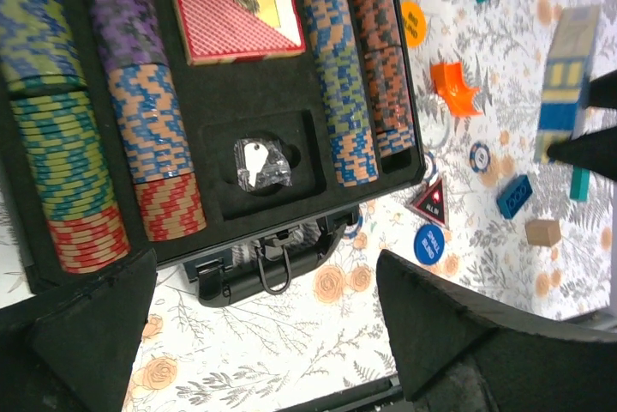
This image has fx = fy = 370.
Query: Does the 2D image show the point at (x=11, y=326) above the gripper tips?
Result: no
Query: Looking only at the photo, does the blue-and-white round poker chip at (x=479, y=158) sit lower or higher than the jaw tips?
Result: higher
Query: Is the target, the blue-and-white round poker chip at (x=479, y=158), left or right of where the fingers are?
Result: right
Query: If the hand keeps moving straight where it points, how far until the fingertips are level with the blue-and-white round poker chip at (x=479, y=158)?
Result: 27.4 cm
